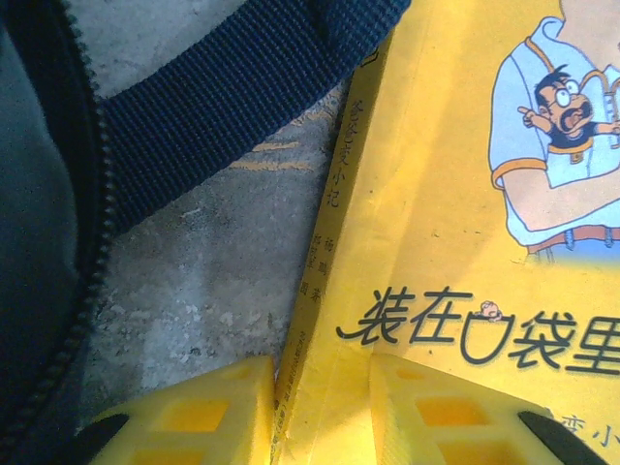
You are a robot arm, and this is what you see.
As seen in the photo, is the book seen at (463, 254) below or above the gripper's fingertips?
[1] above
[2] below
1

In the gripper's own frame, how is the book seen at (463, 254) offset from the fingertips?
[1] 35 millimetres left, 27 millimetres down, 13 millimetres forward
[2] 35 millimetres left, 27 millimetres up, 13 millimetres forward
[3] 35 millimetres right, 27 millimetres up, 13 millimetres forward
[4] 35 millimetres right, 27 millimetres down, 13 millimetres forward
3

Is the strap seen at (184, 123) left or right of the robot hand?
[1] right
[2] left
2

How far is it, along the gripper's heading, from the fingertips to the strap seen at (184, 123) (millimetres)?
8 millimetres

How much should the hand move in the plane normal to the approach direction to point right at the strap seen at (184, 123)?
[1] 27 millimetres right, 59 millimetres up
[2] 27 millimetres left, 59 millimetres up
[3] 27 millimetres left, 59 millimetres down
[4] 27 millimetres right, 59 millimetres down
2

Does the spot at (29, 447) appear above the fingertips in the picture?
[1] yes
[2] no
2

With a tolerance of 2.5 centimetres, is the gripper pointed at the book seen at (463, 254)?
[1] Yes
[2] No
2

